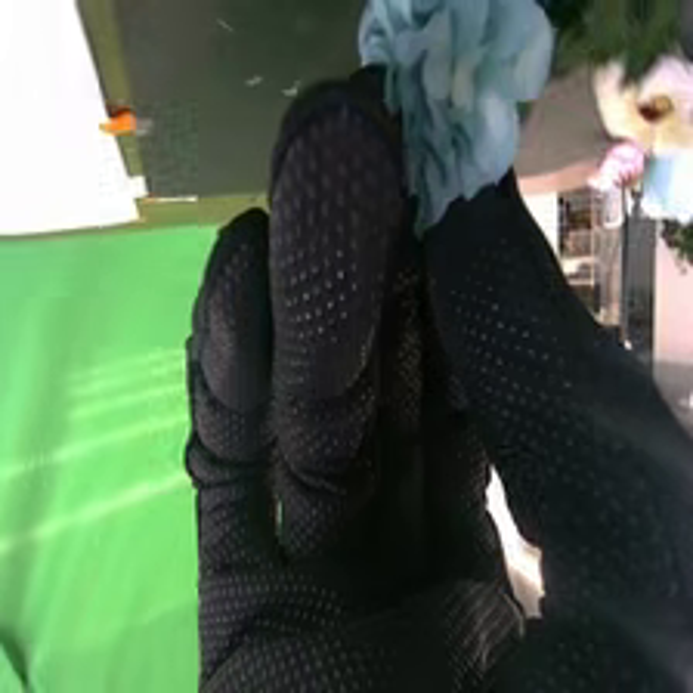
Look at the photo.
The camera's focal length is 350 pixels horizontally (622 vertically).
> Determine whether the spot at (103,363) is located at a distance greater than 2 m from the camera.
no
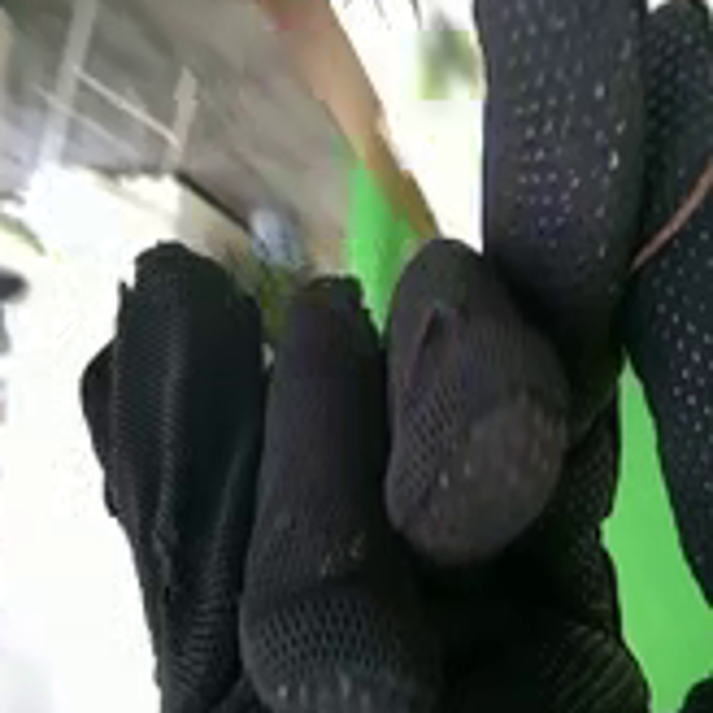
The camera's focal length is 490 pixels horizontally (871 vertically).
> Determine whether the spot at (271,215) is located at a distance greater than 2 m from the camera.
yes
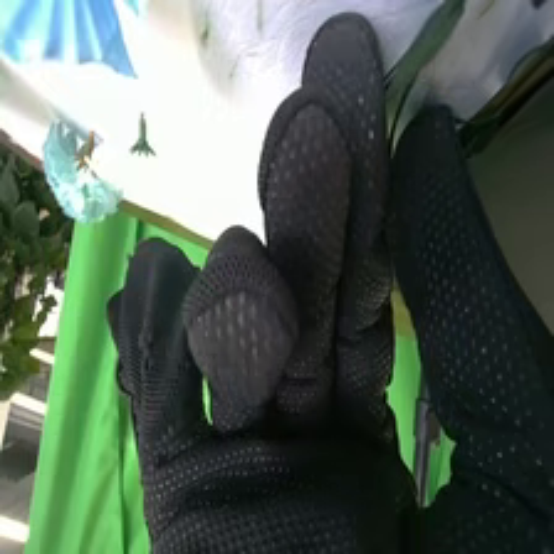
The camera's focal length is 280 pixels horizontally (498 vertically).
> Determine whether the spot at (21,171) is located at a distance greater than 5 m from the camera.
no
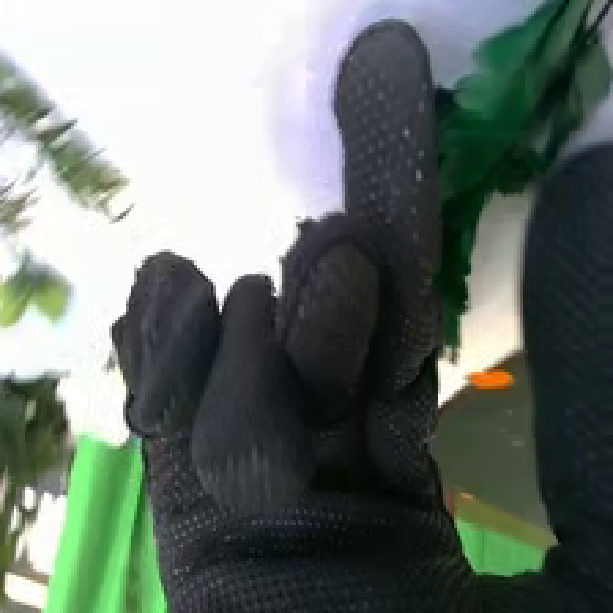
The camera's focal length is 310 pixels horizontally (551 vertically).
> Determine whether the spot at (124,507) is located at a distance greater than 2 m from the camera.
no
